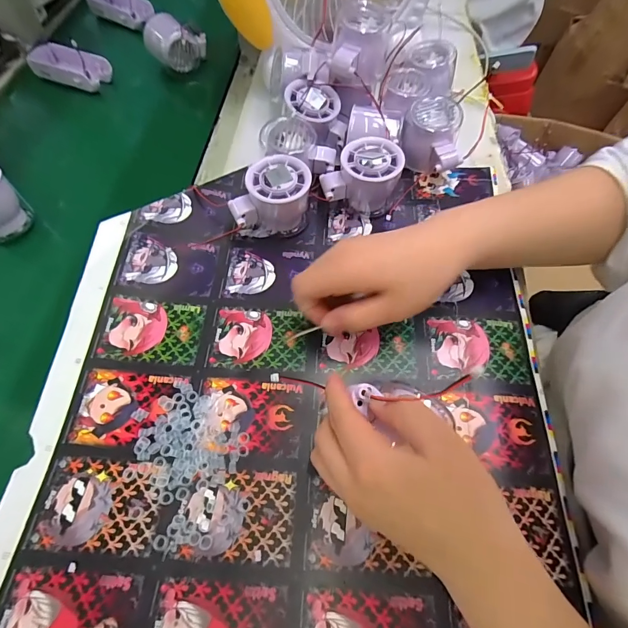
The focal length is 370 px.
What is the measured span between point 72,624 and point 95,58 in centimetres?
61.9

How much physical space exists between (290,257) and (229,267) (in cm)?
5.9

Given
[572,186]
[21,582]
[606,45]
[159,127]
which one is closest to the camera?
[21,582]

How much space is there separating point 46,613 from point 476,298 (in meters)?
0.38

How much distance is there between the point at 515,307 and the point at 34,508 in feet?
1.33

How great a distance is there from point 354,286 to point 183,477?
18.1 centimetres

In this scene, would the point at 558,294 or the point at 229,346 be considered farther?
the point at 558,294

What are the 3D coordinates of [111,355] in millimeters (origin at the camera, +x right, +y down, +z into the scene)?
(-167, 34, 309)

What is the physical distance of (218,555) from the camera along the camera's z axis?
24.5cm

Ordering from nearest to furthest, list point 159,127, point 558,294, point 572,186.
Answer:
point 572,186
point 558,294
point 159,127

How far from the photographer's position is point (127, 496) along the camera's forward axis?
26.3cm

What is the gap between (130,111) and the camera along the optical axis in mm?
548

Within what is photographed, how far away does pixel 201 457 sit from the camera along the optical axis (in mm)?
273

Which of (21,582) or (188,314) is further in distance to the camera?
(188,314)

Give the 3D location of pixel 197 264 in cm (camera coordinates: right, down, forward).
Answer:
(-11.1, -4.7, 35.5)

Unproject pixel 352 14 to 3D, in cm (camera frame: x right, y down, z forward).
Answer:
(4.0, -30.5, 38.3)

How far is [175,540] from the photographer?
0.25m

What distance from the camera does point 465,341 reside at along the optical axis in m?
0.32

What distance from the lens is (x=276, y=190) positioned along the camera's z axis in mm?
334

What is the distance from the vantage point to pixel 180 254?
1.172ft

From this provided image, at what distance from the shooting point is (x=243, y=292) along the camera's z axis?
346 mm

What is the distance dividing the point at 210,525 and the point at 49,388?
16.6cm
